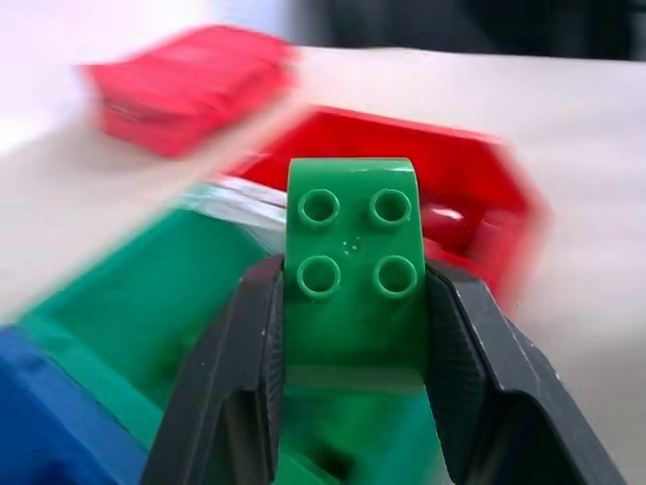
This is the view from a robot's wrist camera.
**Question:** Give me the range from the camera to the green block at (353,273).
**Answer:** Its depth is about 84 millimetres.

**Question:** The surface at (106,103) further away than the surface at (389,280)?
**Answer:** yep

**Question:** what depth is the surface at (441,365) at
**Answer:** That's 72 millimetres.

**Question:** what is distance of the surface at (418,266) to the camera
**Answer:** 82 millimetres or so.

**Question:** depth of the surface at (94,293)
**Answer:** Its depth is about 187 millimetres.

**Question:** Say which is more distant from the camera: the surface at (264,85) or the surface at (431,317).
**Answer:** That's the surface at (264,85).

